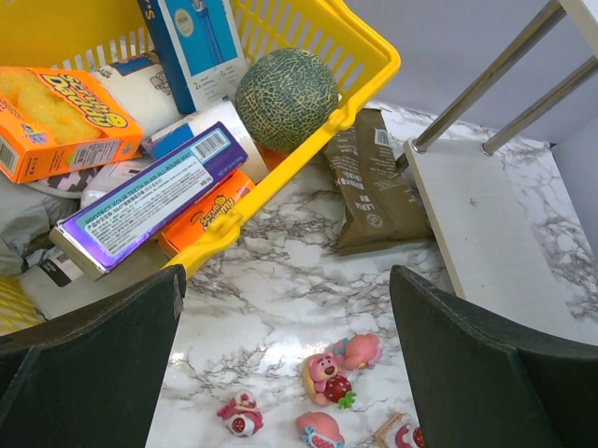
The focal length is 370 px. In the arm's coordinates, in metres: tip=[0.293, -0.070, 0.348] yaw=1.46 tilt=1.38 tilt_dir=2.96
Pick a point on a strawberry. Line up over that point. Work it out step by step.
Strawberry: at (339, 392)
Where the gripper would land: (202, 372)
Offset right in the image: about 0.152 m
Offset up in the image: about -0.021 m
Image right, in the arm's axes = (cos(yaw), sin(yaw)) = (cos(1.46), sin(1.46)) = (0.111, 0.994)
Image up, in the arm's axes = (-sin(yaw), cos(yaw)) = (-0.994, 0.111)
Move = offset right * image right + offset up * image up = 0.152 * (0.111, 0.994) + (-0.021) * (-0.994, 0.111) = (0.038, 0.149) m
Goal = tip + move = (0.293, -0.070) + (0.038, 0.149) = (0.331, 0.079) m
Distance to move = sqrt(0.038^2 + 0.149^2) = 0.154 m
Lined up already (within 0.02 m)? 0.154 >= 0.02, so no
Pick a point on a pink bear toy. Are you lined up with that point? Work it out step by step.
Pink bear toy: at (360, 352)
Where the gripper would land: (202, 372)
Offset right in the image: about 0.180 m
Offset up in the image: about 0.024 m
Image right, in the arm's axes = (cos(yaw), sin(yaw)) = (cos(1.46), sin(1.46)) = (0.111, 0.994)
Image up, in the arm's axes = (-sin(yaw), cos(yaw)) = (-0.994, 0.111)
Move = offset right * image right + offset up * image up = 0.180 * (0.111, 0.994) + 0.024 * (-0.994, 0.111) = (-0.004, 0.182) m
Goal = tip + move = (0.293, -0.070) + (-0.004, 0.182) = (0.289, 0.112) m
Distance to move = sqrt((-0.004)^2 + 0.182^2) = 0.182 m
Lined up (within 0.02 m)? 0.182 >= 0.02, so no
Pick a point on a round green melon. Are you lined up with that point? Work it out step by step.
Round green melon: at (287, 93)
Where the gripper would land: (202, 372)
Offset right in the image: about 0.036 m
Offset up in the image: about 0.250 m
Image right, in the arm's axes = (cos(yaw), sin(yaw)) = (cos(1.46), sin(1.46)) = (0.111, 0.994)
Image up, in the arm's axes = (-sin(yaw), cos(yaw)) = (-0.994, 0.111)
Move = offset right * image right + offset up * image up = 0.036 * (0.111, 0.994) + 0.250 * (-0.994, 0.111) = (-0.245, 0.064) m
Goal = tip + move = (0.293, -0.070) + (-0.245, 0.064) = (0.048, -0.006) m
Distance to move = sqrt((-0.245)^2 + 0.064^2) = 0.253 m
Lined up (within 0.02 m)? 0.253 >= 0.02, so no
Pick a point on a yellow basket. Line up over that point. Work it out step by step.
Yellow basket: at (69, 33)
Where the gripper would land: (202, 372)
Offset right in the image: about -0.197 m
Offset up in the image: about 0.322 m
Image right, in the arm's axes = (cos(yaw), sin(yaw)) = (cos(1.46), sin(1.46)) = (0.111, 0.994)
Image up, in the arm's axes = (-sin(yaw), cos(yaw)) = (-0.994, 0.111)
Move = offset right * image right + offset up * image up = -0.197 * (0.111, 0.994) + 0.322 * (-0.994, 0.111) = (-0.342, -0.160) m
Goal = tip + move = (0.293, -0.070) + (-0.342, -0.160) = (-0.049, -0.230) m
Distance to move = sqrt((-0.342)^2 + (-0.160)^2) = 0.378 m
Lined up already (within 0.02 m)? 0.378 >= 0.02, so no
